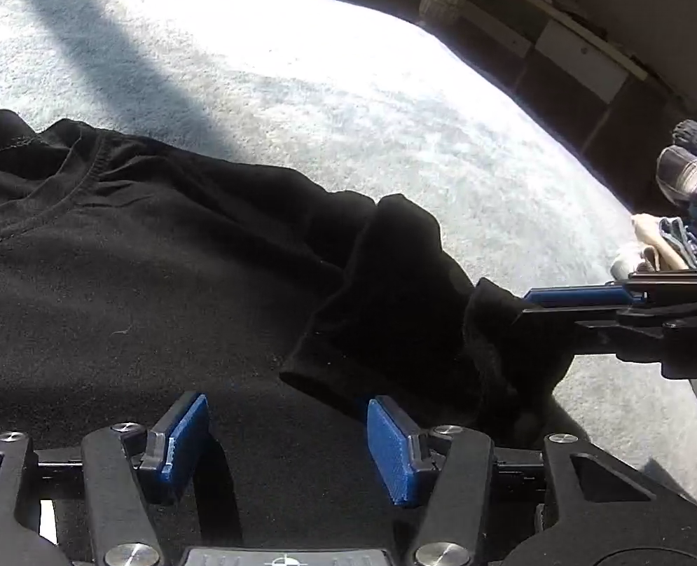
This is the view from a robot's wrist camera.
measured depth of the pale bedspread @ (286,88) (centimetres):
41.2
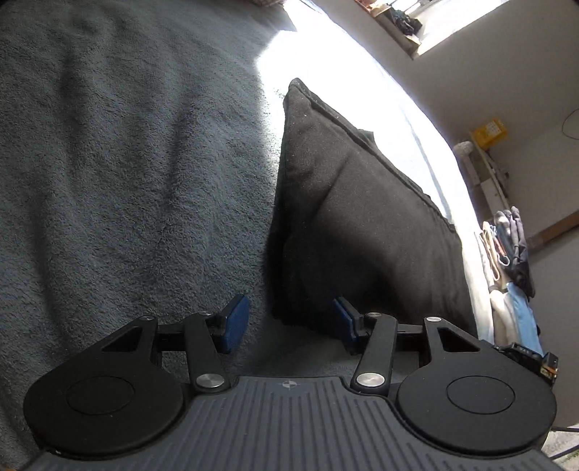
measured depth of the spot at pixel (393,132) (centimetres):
50.3
